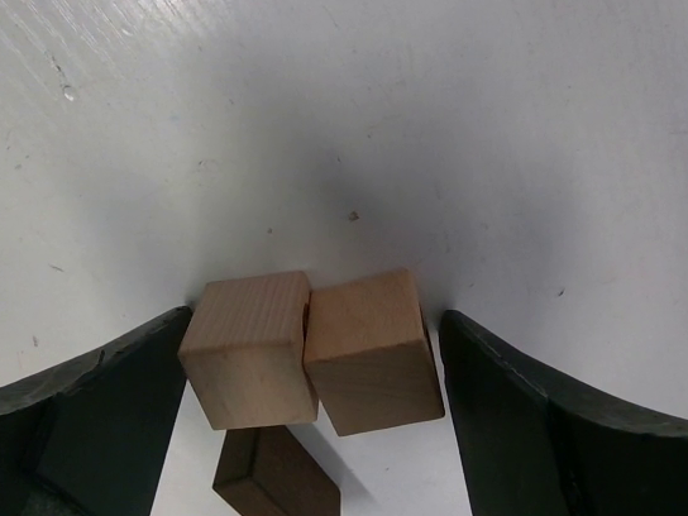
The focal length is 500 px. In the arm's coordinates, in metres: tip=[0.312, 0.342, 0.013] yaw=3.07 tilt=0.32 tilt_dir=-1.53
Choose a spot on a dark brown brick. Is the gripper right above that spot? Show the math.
Dark brown brick: pixel (277, 488)
Spot straight below the gripper: (315, 319)
Error right in the image ≈ -0.011 m
Error up in the image ≈ -0.051 m
Image right, in the arm's axes = (cos(yaw), sin(yaw)) = (cos(3.07), sin(3.07)) = (-0.997, 0.072)
Image up, in the arm's axes = (-sin(yaw), cos(yaw)) = (-0.072, -0.997)
Move = error right * image right + error up * image up = -0.011 * (-0.997, 0.072) + (-0.051) * (-0.072, -0.997) = (0.015, 0.050) m
New position = tip + move = (0.312, 0.342) + (0.015, 0.050) = (0.327, 0.392) m
Length of the move = sqrt(0.015^2 + 0.050^2) = 0.052 m
Lined up (within 0.02 m)? 0.052 >= 0.02, so no
